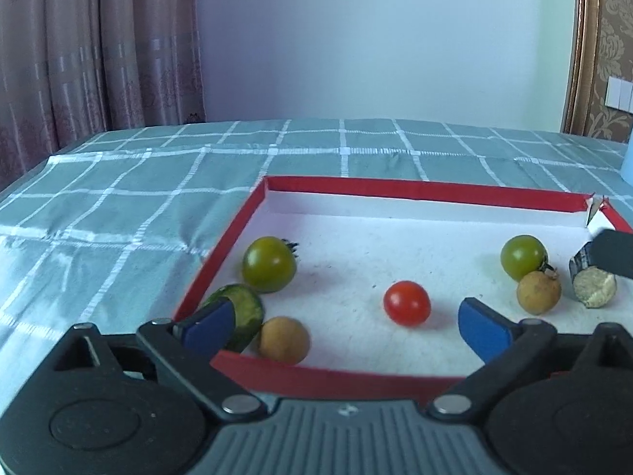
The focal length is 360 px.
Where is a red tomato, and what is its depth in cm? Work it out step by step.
Pixel: (406, 303)
Opposite edges: (396, 282), (418, 326)
Span in pixels = √((418 - 396)² + (326 - 282)²) = 49 px
Real span ≈ 2.8 cm
Distance from the camera = focal length × real span / span in pixels = 360 × 2.8 / 49 = 20.6 cm
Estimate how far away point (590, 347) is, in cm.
7.1
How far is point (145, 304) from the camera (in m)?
0.204
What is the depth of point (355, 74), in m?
1.062
